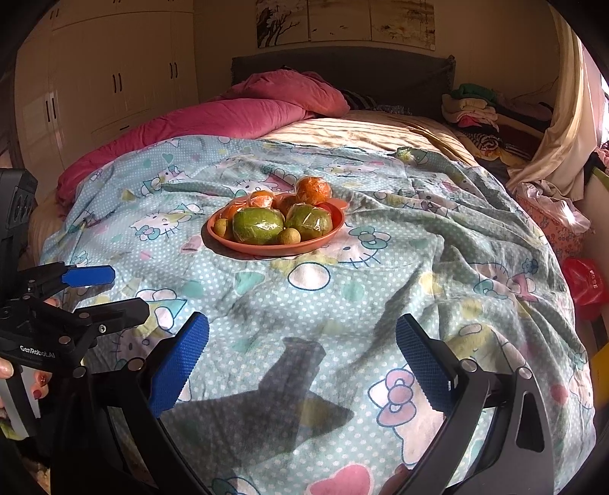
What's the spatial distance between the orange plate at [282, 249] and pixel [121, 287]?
They're about 18.9 centimetres apart.
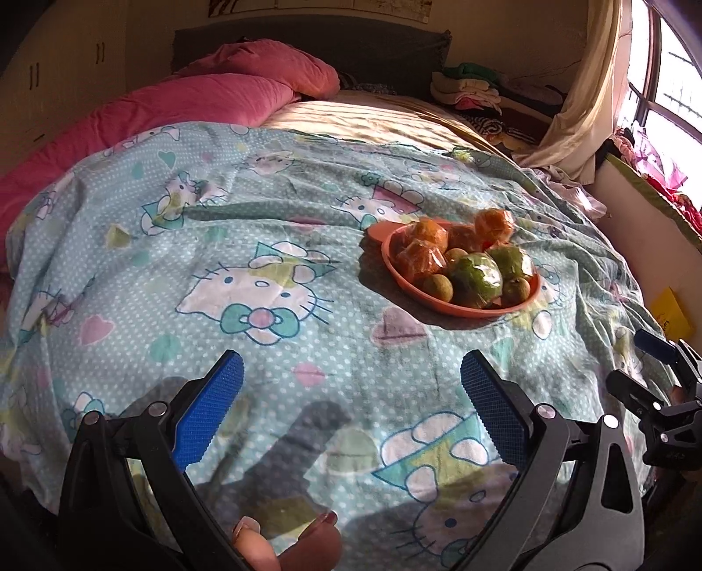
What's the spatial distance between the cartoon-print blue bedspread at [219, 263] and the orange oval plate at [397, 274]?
They're about 14.1 centimetres apart.
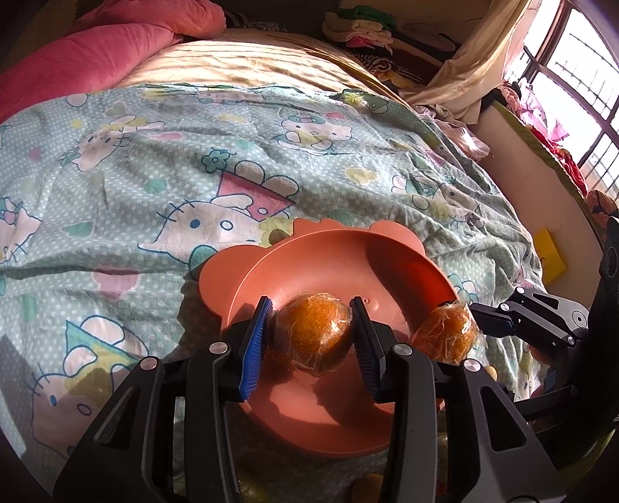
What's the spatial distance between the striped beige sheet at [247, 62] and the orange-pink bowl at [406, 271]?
They're about 55.6 centimetres apart.
